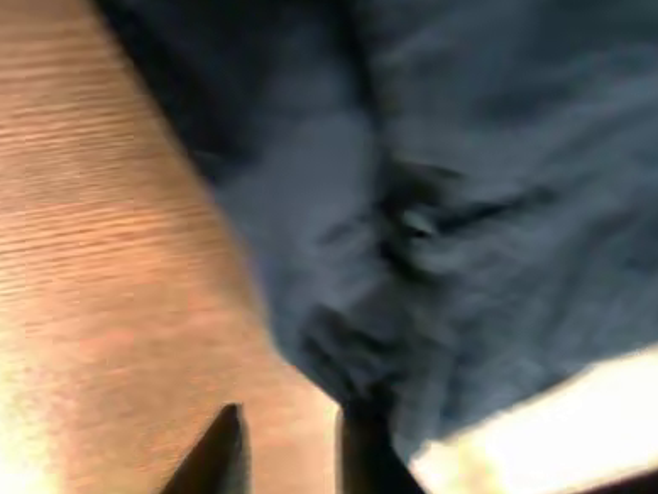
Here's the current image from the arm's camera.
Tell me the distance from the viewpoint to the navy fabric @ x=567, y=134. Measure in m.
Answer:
0.171
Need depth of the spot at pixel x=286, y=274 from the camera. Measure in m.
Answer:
0.163
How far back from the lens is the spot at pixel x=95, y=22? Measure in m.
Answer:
0.109
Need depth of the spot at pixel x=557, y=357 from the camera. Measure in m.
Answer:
0.239
